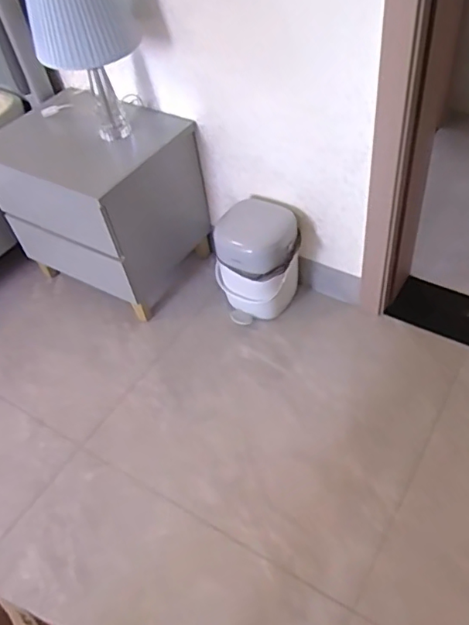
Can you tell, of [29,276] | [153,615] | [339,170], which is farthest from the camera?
[29,276]

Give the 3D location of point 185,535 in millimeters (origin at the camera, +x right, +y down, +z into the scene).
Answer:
(-116, 545, 1352)

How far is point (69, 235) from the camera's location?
1.621 metres

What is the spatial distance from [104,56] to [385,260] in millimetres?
921

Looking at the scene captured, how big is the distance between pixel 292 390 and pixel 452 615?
2.191ft

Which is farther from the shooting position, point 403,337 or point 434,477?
point 403,337

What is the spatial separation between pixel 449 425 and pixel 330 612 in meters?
0.526

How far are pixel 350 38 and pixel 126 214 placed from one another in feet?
2.479

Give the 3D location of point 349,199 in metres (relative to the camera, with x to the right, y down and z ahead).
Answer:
(0.311, -0.303, 1.425)

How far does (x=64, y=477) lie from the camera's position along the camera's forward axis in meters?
1.459

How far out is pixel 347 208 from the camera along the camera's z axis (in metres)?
1.448

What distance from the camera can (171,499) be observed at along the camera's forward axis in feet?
4.603

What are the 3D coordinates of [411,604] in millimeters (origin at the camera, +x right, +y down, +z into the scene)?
(400, 656, 1200)

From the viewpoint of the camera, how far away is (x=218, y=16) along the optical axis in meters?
1.271

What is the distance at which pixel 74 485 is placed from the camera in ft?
4.740

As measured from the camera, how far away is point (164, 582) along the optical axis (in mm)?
1288

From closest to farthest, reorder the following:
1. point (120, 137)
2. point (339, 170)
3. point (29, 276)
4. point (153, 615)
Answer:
point (153, 615)
point (339, 170)
point (120, 137)
point (29, 276)

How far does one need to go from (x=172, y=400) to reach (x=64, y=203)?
621 millimetres

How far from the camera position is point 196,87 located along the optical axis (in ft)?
4.976

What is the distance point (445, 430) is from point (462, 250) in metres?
0.727

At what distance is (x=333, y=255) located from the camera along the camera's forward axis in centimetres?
162.0

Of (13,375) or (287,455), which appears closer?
(287,455)
